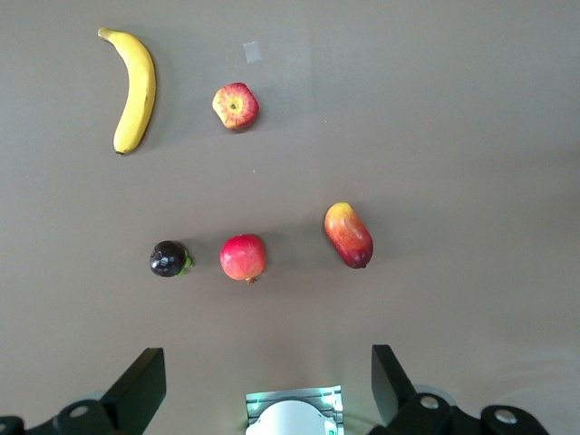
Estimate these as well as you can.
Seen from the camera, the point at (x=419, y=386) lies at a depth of 72.4 cm.
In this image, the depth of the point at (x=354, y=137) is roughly 59.6 cm.
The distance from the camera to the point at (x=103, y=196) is 61.4 cm.
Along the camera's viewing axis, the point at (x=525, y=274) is 66.5 cm out.
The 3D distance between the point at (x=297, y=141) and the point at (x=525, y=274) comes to 50.0 cm.
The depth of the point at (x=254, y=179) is 61.1 cm.
